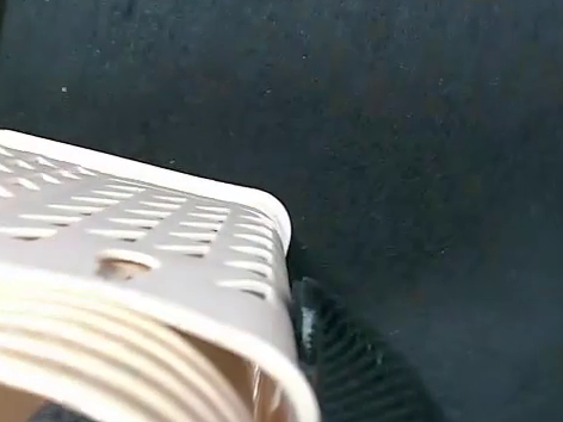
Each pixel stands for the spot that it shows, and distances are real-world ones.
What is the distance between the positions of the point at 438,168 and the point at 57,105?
0.148 metres

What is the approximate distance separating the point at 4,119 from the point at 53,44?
3.5 centimetres

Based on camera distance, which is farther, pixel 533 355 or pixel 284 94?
pixel 533 355

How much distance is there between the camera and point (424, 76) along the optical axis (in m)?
0.204

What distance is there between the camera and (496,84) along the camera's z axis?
0.205 m

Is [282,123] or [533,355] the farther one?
[533,355]

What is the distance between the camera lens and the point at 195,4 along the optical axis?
0.645 ft

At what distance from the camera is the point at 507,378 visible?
0.785 ft

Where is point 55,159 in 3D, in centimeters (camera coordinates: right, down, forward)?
(-8.9, -2.0, 21.2)

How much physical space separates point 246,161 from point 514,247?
11.4 centimetres

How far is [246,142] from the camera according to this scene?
0.210 metres

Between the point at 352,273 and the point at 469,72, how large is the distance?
0.293ft

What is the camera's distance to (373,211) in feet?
0.715

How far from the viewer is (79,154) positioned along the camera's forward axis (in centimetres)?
21.1

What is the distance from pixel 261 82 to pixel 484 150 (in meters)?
0.089

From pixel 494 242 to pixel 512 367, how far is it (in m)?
0.059

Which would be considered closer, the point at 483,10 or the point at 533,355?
the point at 483,10

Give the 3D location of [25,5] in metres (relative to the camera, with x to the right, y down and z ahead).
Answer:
(-0.093, -0.075, 0.196)

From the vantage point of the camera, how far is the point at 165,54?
0.201m

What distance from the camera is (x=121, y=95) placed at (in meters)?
0.205

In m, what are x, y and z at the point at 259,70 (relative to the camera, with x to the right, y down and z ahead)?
(-0.008, -0.052, 0.203)
